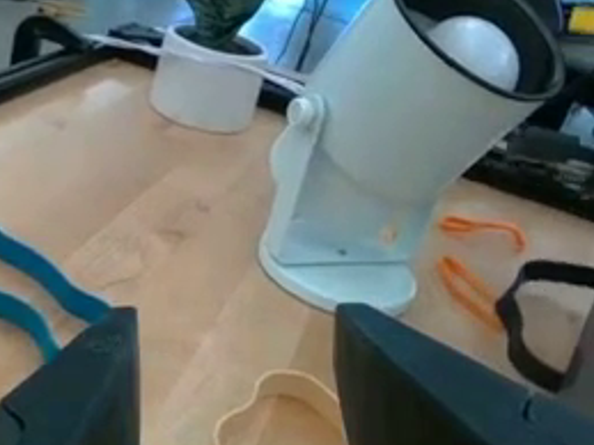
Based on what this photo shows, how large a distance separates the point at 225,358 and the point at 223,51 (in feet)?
1.170

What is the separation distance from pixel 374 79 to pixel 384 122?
0.024m

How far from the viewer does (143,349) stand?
368 mm

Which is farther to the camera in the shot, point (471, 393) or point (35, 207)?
point (35, 207)

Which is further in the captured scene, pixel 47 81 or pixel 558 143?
pixel 47 81

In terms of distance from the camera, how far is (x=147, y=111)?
662 mm

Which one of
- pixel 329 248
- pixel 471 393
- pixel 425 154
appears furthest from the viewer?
pixel 329 248

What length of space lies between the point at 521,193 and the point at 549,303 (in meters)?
0.217

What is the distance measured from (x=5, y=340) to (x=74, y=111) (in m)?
0.318

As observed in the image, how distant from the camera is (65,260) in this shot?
41.4cm

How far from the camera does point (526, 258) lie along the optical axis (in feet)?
2.043

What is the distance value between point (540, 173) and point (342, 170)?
0.357 metres

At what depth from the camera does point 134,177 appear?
53.5 centimetres

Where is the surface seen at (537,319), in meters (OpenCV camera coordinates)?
(0.157, 0.065, 0.534)

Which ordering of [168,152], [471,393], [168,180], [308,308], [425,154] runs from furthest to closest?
[168,152] → [168,180] → [308,308] → [425,154] → [471,393]

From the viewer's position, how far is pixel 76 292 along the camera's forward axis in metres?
0.376

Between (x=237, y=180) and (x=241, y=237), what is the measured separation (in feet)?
0.297

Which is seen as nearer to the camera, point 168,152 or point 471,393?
point 471,393

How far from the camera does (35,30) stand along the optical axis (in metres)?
0.707

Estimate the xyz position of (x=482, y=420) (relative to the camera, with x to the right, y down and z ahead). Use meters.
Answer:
(0.017, 0.018, 0.073)

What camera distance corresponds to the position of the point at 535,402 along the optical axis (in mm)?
78

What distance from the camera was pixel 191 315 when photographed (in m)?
0.409

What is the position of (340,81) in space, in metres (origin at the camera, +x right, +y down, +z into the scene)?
(0.022, -0.076, 0.406)
